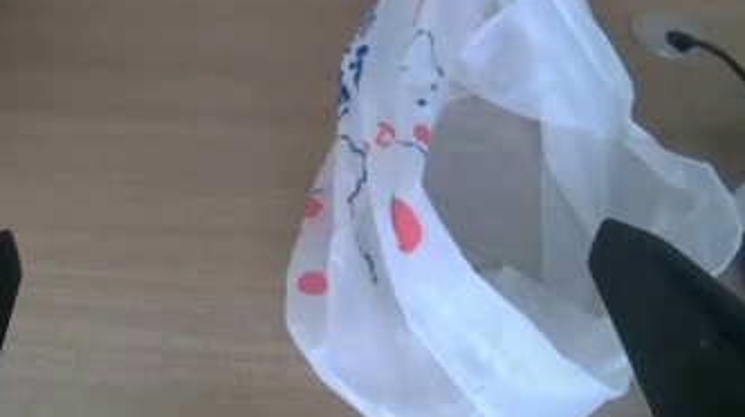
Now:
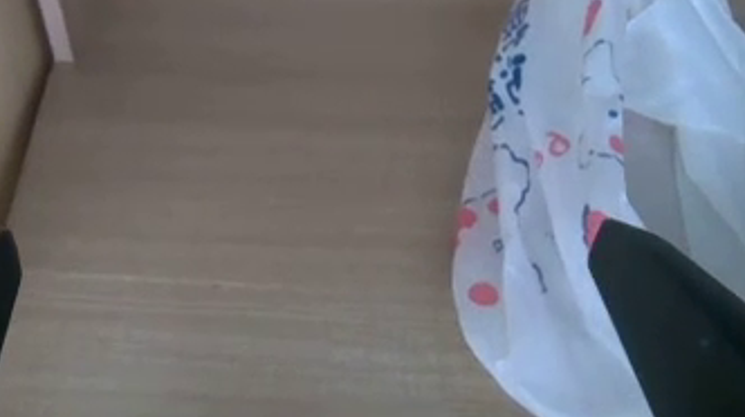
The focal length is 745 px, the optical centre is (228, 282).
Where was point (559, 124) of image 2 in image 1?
[389, 114]
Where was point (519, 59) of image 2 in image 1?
[362, 50]
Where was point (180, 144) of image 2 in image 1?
[51, 134]
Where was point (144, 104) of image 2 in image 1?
[21, 94]
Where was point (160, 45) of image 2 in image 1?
[45, 37]
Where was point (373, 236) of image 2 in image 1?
[229, 226]
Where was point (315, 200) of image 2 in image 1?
[176, 191]
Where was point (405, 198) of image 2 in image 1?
[266, 189]
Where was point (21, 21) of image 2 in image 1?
out of view
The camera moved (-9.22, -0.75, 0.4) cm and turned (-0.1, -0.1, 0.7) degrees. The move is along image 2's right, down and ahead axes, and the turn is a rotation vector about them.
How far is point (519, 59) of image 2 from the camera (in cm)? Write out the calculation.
Same point in image 1: (362, 50)
Lens distortion: small
Corrected for the turn = (362, 50) rotated by (0.1, 0.1, -0.7) degrees = (361, 47)
Disparity in x = 361 − 519 = -158 px
Pixels from centre = 361 − 228 = 133 px
Depth = (focal length × move right − pixels from centre × move ahead) ÷ disparity = (745 × (-9.22) − 133 × 0.4) ÷ (-158) = (-6868.9 − 53.2) ÷ (-158) = -6922.1 ÷ (-158) = 43.8 cm
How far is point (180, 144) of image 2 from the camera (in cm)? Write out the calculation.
Same point in image 1: (51, 134)
Lens distortion: small
Corrected for the turn = (51, 134) rotated by (0.1, 0.1, -0.7) degrees = (51, 135)
Disparity in x = 51 − 180 = -129 px
Pixels from centre = 51 − 228 = -177 px
Depth = (focal length × move right − pixels from centre × move ahead) ÷ disparity = (745 × (-9.22) − (-177) × 0.4) ÷ (-129) = (-6868.9 − (-70.8)) ÷ (-129) = -6798.1 ÷ (-129) = 52.7 cm
